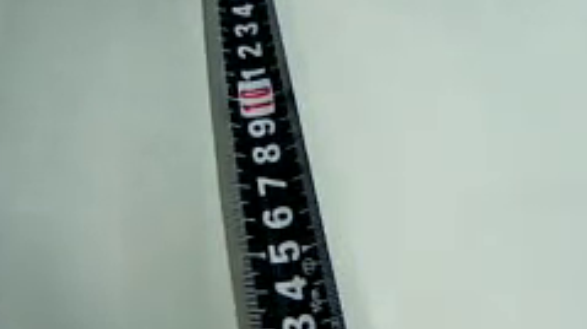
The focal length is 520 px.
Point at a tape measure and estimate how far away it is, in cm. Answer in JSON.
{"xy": [288, 298], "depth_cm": 13.0}
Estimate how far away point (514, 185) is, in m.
0.153
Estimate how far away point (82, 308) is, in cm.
13.9
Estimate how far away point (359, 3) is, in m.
0.193
